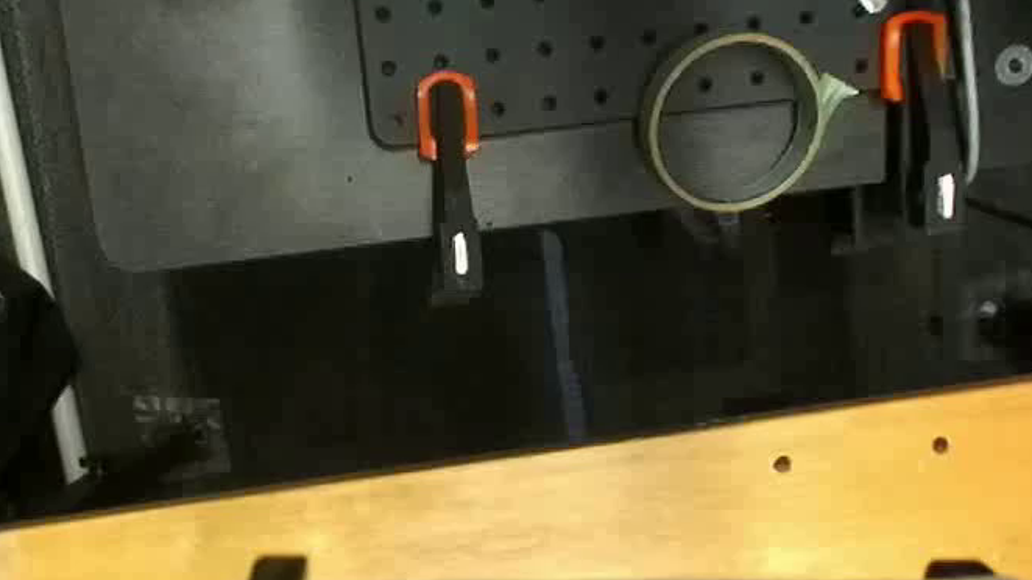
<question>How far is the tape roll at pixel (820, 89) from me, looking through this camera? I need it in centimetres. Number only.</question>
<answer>55.5</answer>
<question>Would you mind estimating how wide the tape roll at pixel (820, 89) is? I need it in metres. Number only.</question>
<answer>0.088</answer>
